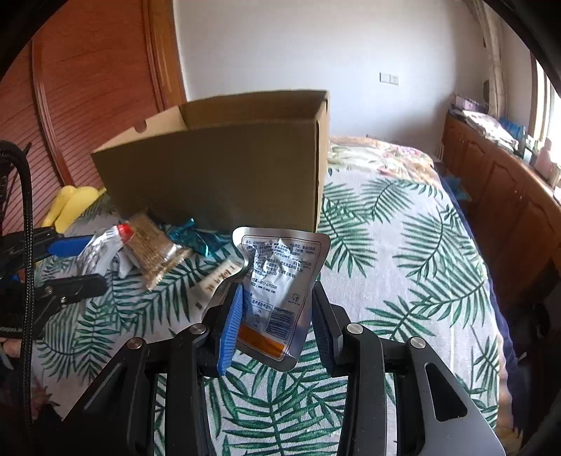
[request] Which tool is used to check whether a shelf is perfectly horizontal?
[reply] A spirit level
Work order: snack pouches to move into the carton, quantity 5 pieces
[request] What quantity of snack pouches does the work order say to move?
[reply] 5 pieces
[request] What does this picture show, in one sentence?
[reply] A black gripper with blue-tipped fingers is at a silver packet on a leaf-patterned bed, with an open cardboard box and other small packets nearby.
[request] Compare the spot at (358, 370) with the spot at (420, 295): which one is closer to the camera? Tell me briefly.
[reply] The spot at (358, 370) is closest.
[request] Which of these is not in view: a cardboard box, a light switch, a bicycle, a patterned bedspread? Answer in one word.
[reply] Bicycle
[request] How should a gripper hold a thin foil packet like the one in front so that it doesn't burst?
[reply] Gently, by its edge
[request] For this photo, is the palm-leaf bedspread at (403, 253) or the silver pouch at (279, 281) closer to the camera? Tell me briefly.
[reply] The silver pouch is closer to the camera.
